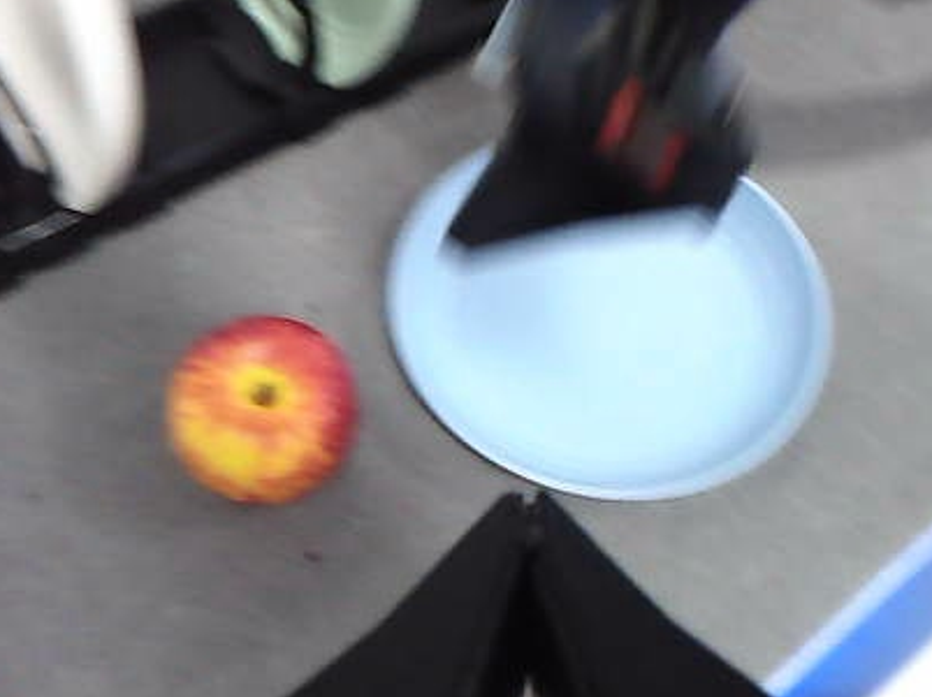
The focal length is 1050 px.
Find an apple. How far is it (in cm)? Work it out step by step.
Position in the image: (263, 404)
Opposite edges: (168, 411), (355, 411)
Size in the image = 355 - 168 = 187 px
True size ~ 7.4 cm
Depth = focal length * true size / size in the image = 1050 * 7.4 / 187 = 41.6 cm
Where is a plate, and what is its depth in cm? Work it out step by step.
Position in the image: (638, 357)
Opposite edges: (387, 308), (829, 355)
Size in the image = sqrt((829 - 387)**2 + (355 - 308)**2) = 444 px
True size ~ 20.4 cm
Depth = focal length * true size / size in the image = 1050 * 20.4 / 444 = 48.2 cm
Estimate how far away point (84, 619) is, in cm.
42.4
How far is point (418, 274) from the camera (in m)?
0.497
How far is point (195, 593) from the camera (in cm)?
43.0
